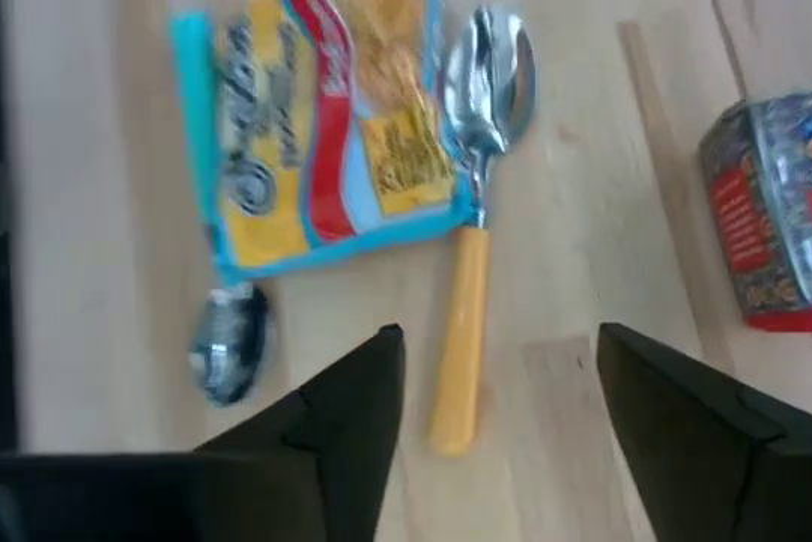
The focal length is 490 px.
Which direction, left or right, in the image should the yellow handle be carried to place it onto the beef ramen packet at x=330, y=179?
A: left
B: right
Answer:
A
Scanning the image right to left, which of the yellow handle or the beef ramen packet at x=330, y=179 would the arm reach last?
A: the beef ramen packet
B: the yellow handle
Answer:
A
